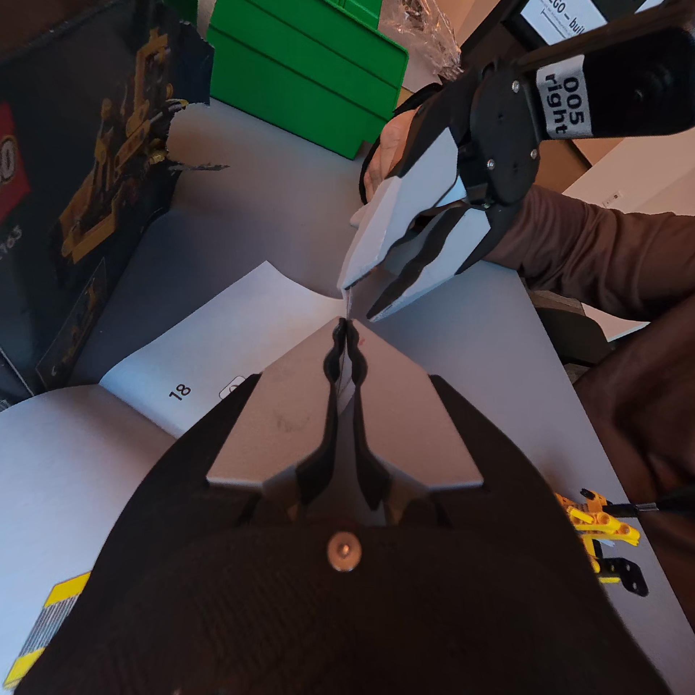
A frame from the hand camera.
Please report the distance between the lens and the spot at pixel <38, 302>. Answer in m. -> about 0.084 metres
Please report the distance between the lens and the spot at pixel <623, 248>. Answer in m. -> about 0.344 metres
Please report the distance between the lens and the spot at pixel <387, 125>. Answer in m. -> about 0.202 metres
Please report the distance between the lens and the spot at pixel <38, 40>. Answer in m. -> about 0.054 metres
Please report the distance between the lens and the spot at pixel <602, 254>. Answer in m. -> about 0.357 metres
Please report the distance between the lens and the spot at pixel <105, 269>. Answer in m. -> about 0.129 metres
